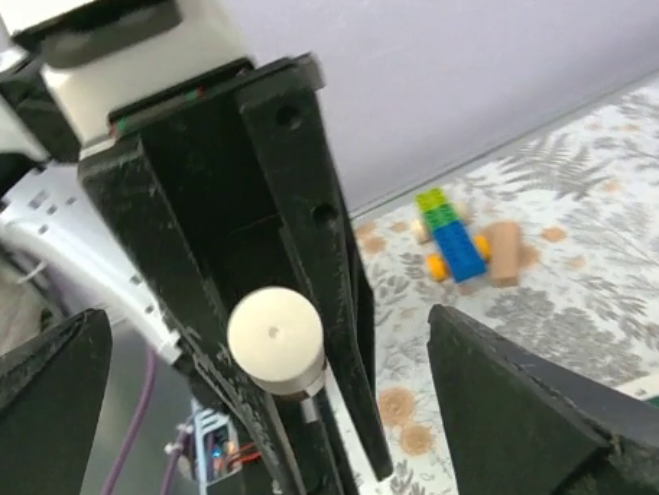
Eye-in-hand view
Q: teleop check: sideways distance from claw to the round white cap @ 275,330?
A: It comes to 0.002 meters right.
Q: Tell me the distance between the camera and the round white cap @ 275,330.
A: Its depth is about 0.153 meters.
